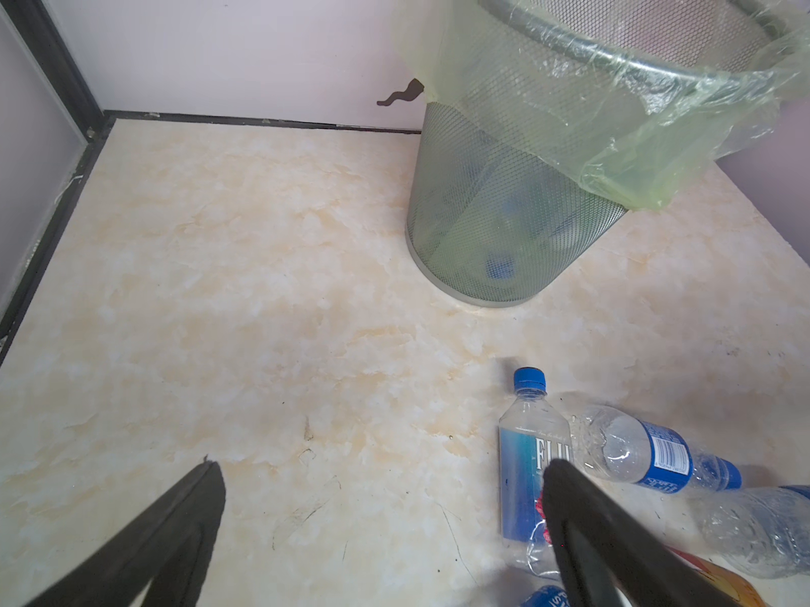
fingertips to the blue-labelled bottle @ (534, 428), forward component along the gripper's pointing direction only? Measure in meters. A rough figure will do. 0.16 meters.
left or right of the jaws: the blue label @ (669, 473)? Right.
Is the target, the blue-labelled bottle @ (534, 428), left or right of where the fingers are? Right.
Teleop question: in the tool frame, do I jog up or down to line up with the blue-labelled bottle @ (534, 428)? Down.
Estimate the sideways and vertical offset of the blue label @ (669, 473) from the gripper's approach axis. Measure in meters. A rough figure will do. Right 0.26 meters / down 0.19 meters.
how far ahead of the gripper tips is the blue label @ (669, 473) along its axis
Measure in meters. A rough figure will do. 0.14 meters.
